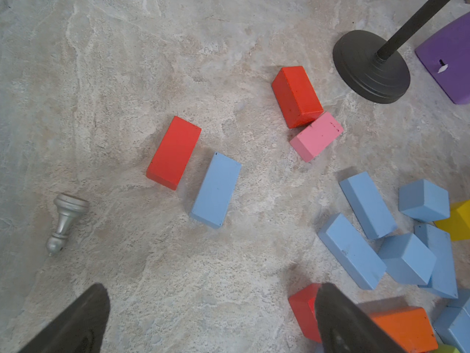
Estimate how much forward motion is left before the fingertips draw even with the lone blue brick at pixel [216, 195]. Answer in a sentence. Depth-wise, along the approach, the lone blue brick at pixel [216, 195] lies in front of the fingers by 110 mm.
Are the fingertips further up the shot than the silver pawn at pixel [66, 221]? No.
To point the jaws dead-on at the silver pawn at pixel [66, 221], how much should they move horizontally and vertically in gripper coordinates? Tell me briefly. The gripper should go 107 mm left and 36 mm down.
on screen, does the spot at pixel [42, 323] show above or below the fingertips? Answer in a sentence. The spot at pixel [42, 323] appears below the fingertips in the image.
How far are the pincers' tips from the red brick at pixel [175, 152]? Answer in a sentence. Right now, the red brick at pixel [175, 152] is 136 mm from the gripper tips.
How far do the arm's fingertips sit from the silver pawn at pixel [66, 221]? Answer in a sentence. Measured at the fingertips, my distance to the silver pawn at pixel [66, 221] is 136 mm.
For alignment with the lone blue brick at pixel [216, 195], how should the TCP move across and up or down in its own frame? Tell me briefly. Move the gripper 2 mm right and 40 mm down.
